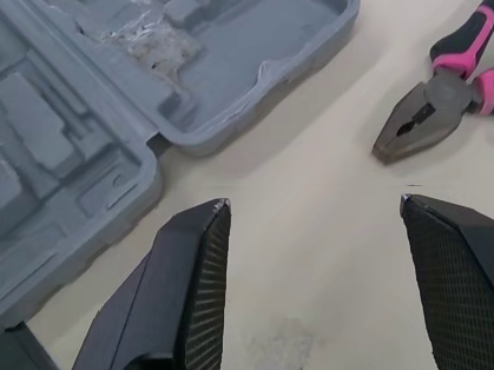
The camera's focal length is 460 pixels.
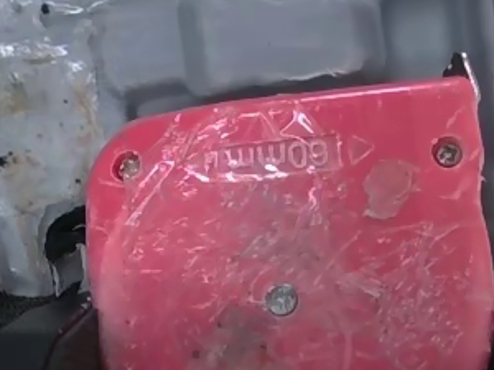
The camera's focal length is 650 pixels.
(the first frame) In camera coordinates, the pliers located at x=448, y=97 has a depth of 21.0 cm.
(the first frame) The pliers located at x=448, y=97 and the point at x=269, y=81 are 8.4 cm apart.
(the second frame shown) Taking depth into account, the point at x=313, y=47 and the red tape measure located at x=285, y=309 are 5.2 cm apart.
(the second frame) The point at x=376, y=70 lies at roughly 12.5 cm from the camera.
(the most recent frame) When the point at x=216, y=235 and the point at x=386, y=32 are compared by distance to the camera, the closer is the point at x=216, y=235.
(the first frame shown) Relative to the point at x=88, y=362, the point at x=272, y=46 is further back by 17.9 cm.
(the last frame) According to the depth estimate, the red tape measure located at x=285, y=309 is 8.9 cm from the camera.
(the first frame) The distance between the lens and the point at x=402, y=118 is 21.1 cm.
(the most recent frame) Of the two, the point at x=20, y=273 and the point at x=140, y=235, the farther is the point at x=20, y=273.
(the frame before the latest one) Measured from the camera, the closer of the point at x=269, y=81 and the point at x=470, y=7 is the point at x=269, y=81.
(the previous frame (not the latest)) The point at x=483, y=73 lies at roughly 21.0 cm from the camera.
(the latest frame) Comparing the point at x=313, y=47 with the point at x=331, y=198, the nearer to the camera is the point at x=331, y=198.
